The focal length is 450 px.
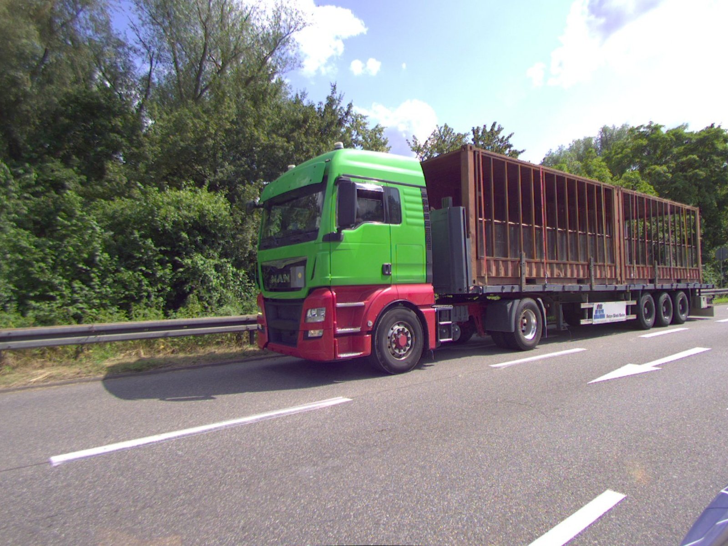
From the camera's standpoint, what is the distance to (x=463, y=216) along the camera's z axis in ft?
26.8

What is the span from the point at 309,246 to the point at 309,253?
106mm

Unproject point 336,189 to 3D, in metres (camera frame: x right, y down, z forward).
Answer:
(-0.40, -1.19, 6.62)

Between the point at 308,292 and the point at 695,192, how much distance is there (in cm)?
3788

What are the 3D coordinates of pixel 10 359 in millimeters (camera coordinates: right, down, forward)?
(-5633, 1318, 7326)

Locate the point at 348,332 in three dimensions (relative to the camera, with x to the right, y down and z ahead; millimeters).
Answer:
(-230, 878, 6895)

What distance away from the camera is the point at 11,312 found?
8.39 meters

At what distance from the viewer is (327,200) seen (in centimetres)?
657

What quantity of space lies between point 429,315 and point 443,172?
14.5 feet

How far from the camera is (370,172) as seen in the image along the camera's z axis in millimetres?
7027

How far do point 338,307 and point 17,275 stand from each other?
899 centimetres

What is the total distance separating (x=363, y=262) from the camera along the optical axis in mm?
6799

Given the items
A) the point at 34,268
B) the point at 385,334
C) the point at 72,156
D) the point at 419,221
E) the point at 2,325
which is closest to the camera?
the point at 385,334

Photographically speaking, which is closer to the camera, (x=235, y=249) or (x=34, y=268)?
(x=34, y=268)

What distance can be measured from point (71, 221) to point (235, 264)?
14.4ft

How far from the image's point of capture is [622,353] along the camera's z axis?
8.55 metres

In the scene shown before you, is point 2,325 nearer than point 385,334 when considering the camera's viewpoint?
No

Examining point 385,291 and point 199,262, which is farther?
point 199,262

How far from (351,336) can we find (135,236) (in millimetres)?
7482

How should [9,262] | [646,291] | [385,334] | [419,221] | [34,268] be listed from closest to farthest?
[385,334], [419,221], [34,268], [9,262], [646,291]

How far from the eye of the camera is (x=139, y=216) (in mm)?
11716

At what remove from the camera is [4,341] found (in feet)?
22.7

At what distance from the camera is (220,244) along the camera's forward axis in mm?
13475
